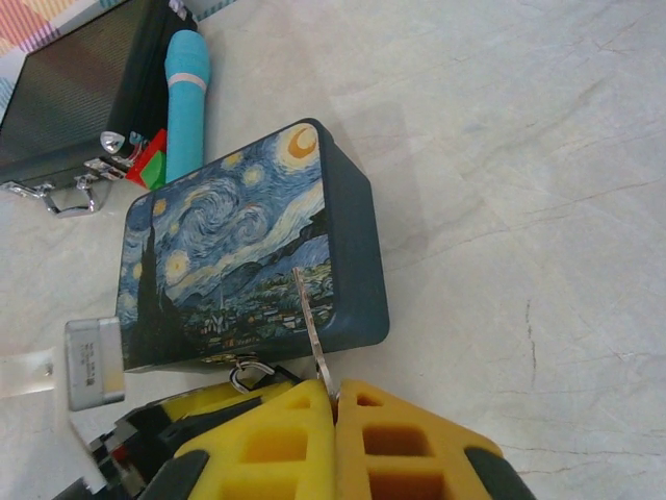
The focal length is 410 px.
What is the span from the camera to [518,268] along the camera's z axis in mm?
230

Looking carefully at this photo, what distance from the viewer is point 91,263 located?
0.46 meters

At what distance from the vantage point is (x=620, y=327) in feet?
0.65

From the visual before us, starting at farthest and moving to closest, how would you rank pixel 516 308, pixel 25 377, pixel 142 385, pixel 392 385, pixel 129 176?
pixel 129 176, pixel 142 385, pixel 392 385, pixel 516 308, pixel 25 377

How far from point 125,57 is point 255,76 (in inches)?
5.47

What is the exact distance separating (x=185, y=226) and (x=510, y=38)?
25.3 cm

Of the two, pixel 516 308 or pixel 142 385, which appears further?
pixel 142 385

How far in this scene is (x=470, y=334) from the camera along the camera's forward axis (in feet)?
0.76

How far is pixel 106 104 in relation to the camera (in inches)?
15.92

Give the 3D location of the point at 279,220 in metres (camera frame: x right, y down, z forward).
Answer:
(-0.027, -0.017, 0.229)

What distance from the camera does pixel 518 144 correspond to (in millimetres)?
251

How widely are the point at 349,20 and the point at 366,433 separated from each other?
0.38m

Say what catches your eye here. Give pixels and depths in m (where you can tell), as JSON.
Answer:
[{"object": "thin key", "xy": [314, 339]}, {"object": "tin", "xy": [239, 245], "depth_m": 0.239}]

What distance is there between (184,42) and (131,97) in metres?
0.08

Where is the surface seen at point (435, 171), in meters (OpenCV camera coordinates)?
(0.072, -0.054, 0.274)

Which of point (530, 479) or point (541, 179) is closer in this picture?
point (530, 479)

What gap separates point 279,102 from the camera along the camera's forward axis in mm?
376

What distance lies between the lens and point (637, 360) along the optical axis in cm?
19.2
